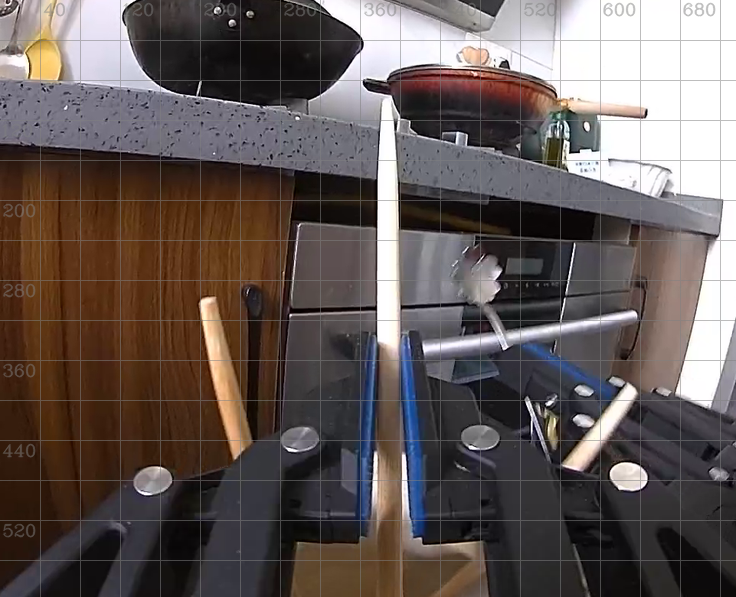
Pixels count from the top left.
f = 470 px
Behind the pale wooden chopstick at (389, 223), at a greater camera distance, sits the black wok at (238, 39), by 0.318 meters.
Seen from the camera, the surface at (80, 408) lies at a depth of 0.317 meters.
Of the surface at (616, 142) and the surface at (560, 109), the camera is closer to the surface at (560, 109).
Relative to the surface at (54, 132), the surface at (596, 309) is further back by 0.419 meters.
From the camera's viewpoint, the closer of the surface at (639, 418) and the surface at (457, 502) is the surface at (457, 502).
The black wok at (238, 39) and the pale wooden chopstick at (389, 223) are 0.445 meters apart.
